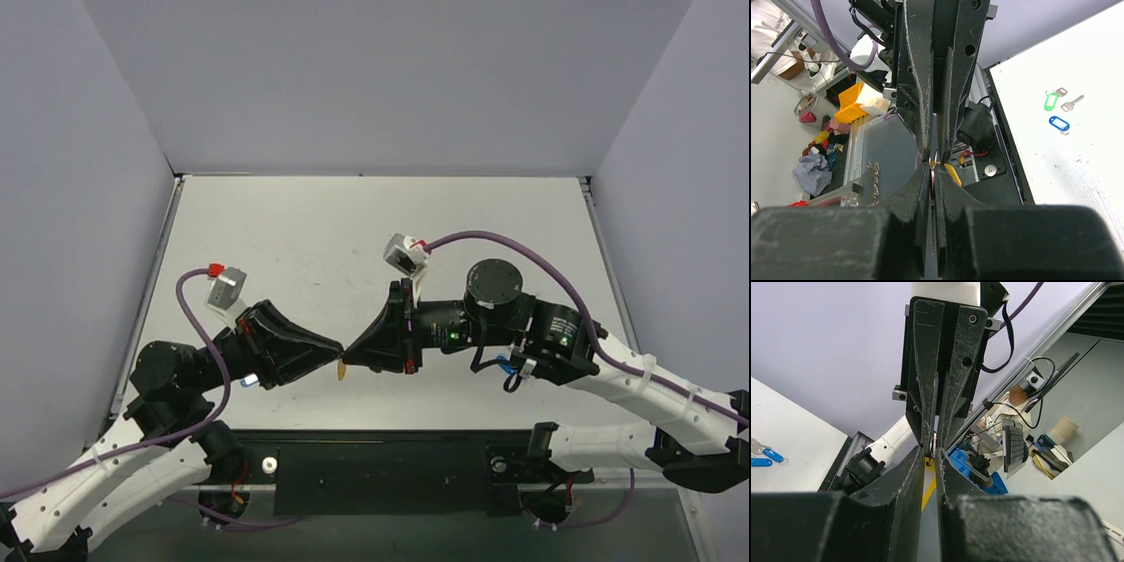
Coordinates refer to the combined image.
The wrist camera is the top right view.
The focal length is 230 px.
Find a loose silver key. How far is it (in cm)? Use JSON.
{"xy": [1072, 104], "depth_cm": 51.9}
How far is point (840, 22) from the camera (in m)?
0.614
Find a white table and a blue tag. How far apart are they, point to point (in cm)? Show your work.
White table: at (1077, 151), depth ≈ 47.0 cm
Blue tag: at (1060, 123), depth ≈ 51.6 cm
Difference across the image ≈ 6.3 cm
Depth difference = 51.6 − 47.0 = 4.6 cm
Total distance = √(difference across the image² + depth difference²) = √(6.3² + 4.6²) = 7.8 cm
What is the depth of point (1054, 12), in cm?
62.9
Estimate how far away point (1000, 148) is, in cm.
56.2
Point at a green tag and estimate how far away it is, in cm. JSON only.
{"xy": [1051, 101], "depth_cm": 55.1}
